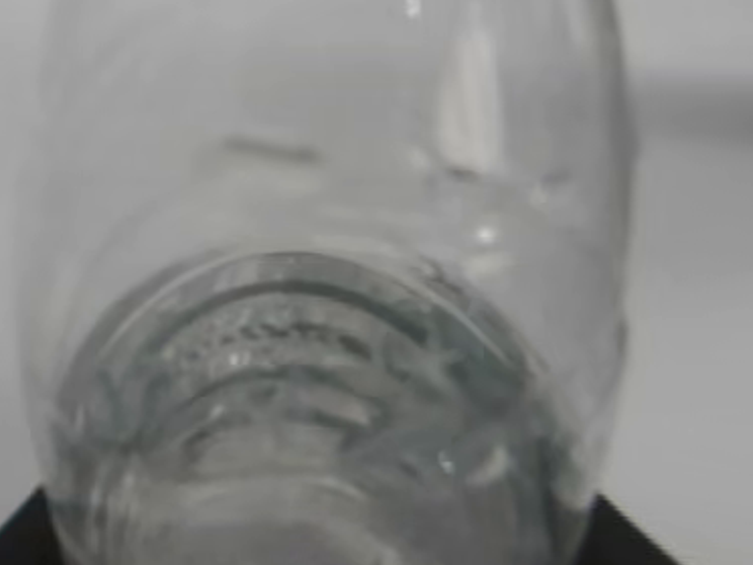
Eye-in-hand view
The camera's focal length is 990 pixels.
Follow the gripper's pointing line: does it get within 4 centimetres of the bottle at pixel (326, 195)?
yes
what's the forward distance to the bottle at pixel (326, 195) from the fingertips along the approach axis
I'd say 16.9 centimetres.
